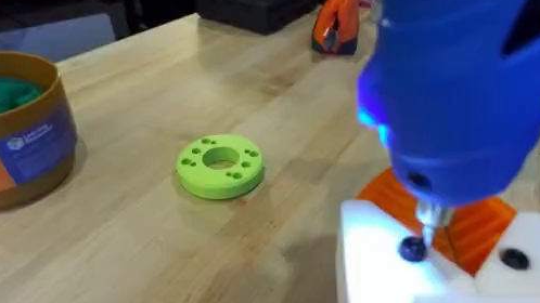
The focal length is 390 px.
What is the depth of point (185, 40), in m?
0.69
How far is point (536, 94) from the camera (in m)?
0.09
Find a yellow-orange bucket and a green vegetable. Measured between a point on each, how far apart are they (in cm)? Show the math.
Yellow-orange bucket: pixel (28, 142), depth: about 33.3 cm
Green vegetable: pixel (3, 95), depth: about 35.1 cm
Offset in the image plane: about 5.5 cm
Depth offset = 35.1 - 33.3 = 1.8 cm
Total distance = sqrt(offset in the image plane^2 + depth offset^2) = sqrt(5.5^2 + 1.8^2) = 5.8 cm
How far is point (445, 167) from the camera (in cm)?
9.8
